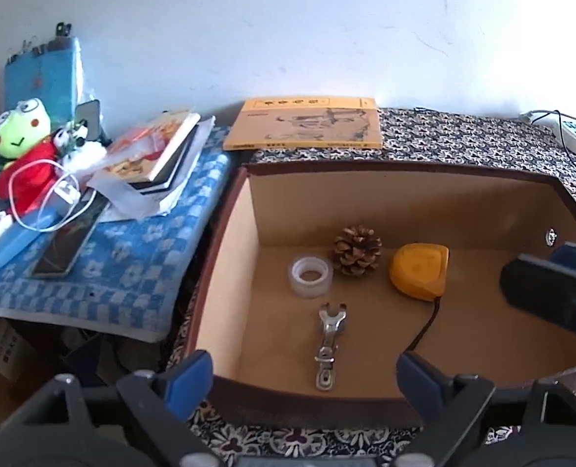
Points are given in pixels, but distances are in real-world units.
Input: How far is the spot at pixel (280, 450) to the spot at pixel (337, 230)?
Output: 219mm
Input: What's the as-the-crow-flies distance from the spot at pixel (127, 174) to the spot at pixel (336, 140)?
Output: 331mm
Input: Depth reading at the spot at pixel (419, 167)?
Output: 317mm
Input: Check the photo: how much farther is the spot at pixel (526, 151) than the spot at pixel (279, 433)?
Output: 273mm
Input: As seen in the photo, which lies farther from the camera: the spot at pixel (127, 174) or the spot at pixel (337, 230)?
Output: The spot at pixel (127, 174)
